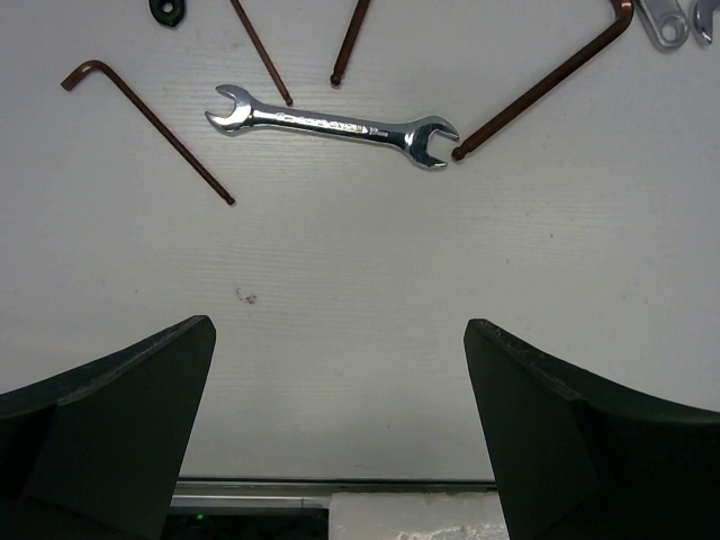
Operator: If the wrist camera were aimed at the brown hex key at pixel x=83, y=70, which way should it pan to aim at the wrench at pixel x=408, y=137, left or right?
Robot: right
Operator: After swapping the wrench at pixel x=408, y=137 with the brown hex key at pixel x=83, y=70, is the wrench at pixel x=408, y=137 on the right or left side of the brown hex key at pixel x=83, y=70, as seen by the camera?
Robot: left
